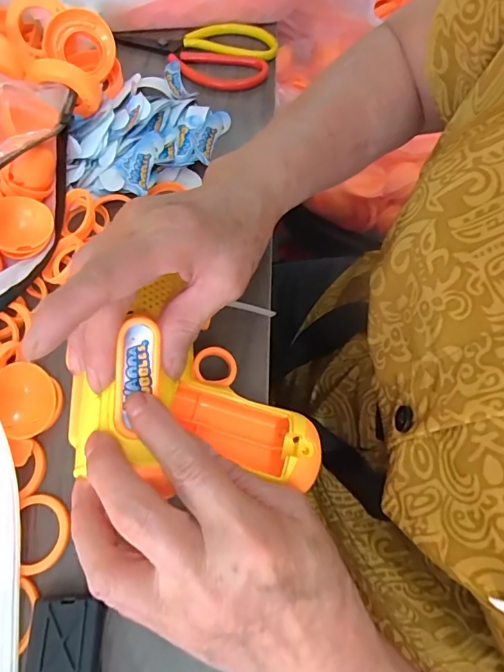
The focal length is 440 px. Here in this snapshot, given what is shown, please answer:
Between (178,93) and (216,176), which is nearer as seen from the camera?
(216,176)

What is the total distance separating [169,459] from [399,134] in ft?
0.827

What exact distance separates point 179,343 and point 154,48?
337 millimetres

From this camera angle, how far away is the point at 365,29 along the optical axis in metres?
0.648

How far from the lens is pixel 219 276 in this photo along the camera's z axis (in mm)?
199

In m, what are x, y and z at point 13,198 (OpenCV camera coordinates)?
(-0.157, -0.091, 0.268)

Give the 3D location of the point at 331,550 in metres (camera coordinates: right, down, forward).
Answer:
(0.030, 0.083, 0.196)

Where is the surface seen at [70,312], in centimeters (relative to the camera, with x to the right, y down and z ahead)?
(-6.7, -0.9, 15.9)

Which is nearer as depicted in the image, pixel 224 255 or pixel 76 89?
pixel 224 255

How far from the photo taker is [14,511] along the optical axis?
0.232 metres

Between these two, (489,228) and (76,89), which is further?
(76,89)

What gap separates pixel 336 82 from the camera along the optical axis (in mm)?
270

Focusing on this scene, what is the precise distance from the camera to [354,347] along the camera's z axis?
0.315 m

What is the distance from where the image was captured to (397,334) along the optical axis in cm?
23.6

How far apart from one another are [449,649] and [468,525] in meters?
0.151

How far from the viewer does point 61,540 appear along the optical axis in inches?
9.17

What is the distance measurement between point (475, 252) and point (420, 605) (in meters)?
0.217

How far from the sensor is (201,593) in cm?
16.9

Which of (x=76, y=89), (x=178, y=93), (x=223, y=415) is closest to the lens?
(x=223, y=415)

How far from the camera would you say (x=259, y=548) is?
17.2 centimetres

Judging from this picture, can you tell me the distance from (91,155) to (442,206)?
250 millimetres

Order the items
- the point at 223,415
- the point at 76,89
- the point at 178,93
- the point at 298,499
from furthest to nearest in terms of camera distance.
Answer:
the point at 178,93, the point at 76,89, the point at 223,415, the point at 298,499

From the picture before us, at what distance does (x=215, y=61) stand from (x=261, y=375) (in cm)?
30.0
